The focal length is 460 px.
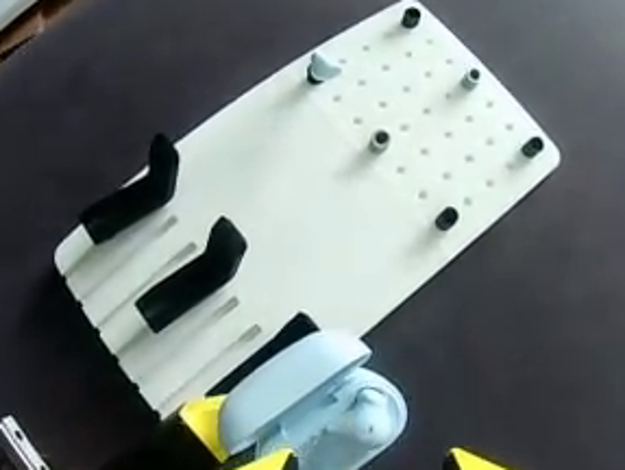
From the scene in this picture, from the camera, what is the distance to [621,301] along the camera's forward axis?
258 millimetres

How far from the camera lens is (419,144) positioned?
0.272m

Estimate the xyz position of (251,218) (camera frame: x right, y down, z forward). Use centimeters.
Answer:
(-3.5, -1.0, 26.1)

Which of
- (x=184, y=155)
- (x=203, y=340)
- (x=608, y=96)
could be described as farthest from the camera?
(x=608, y=96)

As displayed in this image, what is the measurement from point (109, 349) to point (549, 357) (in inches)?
10.56

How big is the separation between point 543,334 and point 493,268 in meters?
0.053

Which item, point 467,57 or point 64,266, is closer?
point 64,266

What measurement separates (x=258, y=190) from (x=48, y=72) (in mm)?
204

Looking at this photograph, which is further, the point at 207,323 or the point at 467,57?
the point at 467,57

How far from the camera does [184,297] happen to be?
0.753 feet

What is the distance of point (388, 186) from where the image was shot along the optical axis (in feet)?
0.872

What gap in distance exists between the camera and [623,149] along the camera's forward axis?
283 millimetres

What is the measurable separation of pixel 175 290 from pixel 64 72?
0.204 metres

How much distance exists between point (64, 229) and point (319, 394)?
8.86 inches

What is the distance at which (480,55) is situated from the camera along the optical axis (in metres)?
0.296

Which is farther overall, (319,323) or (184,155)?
(184,155)

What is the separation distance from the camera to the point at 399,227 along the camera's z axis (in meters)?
0.260

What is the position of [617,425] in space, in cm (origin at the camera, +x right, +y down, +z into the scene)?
(20.2, 12.5, 23.9)

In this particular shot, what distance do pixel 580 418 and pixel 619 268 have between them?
10.7cm

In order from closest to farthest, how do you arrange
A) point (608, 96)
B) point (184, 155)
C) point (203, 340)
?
point (203, 340) → point (184, 155) → point (608, 96)

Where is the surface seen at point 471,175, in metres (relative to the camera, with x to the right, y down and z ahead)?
(0.095, -0.038, 0.268)

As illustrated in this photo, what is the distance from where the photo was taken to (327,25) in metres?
0.300

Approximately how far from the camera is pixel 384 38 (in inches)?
11.38
